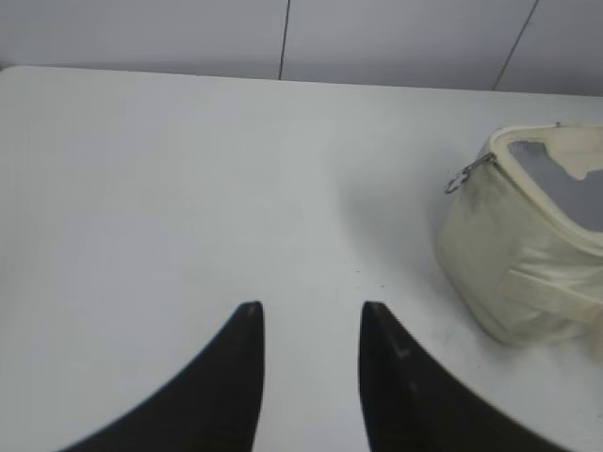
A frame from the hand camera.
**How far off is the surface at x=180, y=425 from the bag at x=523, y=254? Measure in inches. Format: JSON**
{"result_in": 14.4}

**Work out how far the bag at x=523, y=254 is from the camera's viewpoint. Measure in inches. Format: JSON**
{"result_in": 14.8}

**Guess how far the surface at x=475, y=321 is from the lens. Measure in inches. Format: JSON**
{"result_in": 17.4}

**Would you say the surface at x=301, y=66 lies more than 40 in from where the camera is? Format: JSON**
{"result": false}

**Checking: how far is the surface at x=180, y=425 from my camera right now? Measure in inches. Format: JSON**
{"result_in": 2.7}

